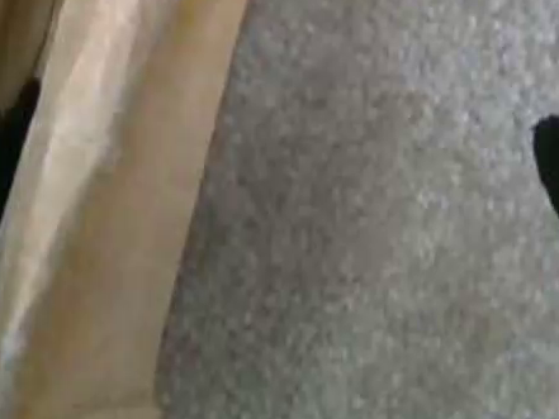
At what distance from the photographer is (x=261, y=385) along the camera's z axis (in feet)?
0.484

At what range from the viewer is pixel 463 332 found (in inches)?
6.37

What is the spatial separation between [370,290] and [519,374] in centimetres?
4.3

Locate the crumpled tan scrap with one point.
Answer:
(119, 62)

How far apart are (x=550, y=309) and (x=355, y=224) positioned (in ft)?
0.184

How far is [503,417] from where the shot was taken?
163 millimetres

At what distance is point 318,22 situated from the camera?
157 millimetres

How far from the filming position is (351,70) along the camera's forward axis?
159 mm

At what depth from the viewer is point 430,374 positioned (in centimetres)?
15.9

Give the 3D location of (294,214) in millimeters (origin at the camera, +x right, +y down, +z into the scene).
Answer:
(3, 1, 153)

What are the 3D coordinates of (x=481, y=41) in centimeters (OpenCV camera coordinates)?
(5.4, -3.5, 16.9)

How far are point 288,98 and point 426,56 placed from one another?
0.039m

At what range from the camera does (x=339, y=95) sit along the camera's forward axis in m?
0.157

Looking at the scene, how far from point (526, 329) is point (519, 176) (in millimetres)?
30

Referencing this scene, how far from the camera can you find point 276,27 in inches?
6.08
